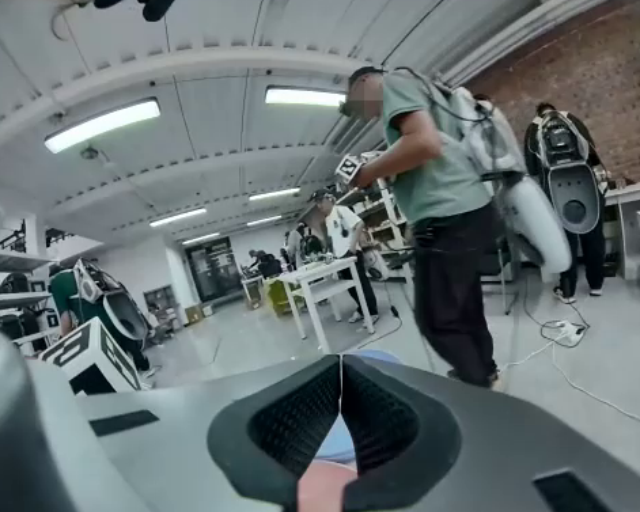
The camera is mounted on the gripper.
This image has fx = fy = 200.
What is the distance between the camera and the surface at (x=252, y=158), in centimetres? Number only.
309.1
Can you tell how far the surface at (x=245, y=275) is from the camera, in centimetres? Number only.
494.6
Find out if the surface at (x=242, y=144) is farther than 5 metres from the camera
nope
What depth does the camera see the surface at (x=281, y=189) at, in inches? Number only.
174.9
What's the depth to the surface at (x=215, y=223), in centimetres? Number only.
520.4
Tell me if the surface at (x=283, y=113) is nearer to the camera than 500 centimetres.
yep
